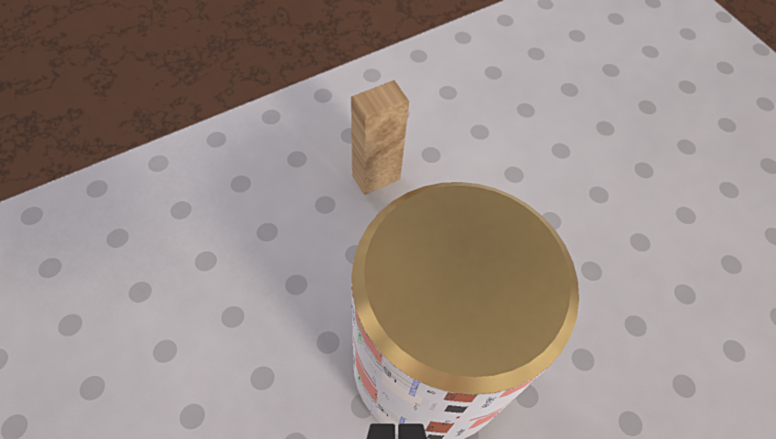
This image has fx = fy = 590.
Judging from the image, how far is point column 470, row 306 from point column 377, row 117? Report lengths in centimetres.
About 12.0 cm.
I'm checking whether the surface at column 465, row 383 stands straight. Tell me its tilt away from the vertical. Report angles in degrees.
About 45 degrees.
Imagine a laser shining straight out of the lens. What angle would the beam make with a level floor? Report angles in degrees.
About 61 degrees.
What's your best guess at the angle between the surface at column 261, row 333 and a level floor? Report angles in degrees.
About 0 degrees.
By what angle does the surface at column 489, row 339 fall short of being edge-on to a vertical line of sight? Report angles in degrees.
About 90 degrees.
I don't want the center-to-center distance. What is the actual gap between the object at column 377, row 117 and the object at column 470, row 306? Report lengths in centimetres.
About 6.3 cm.
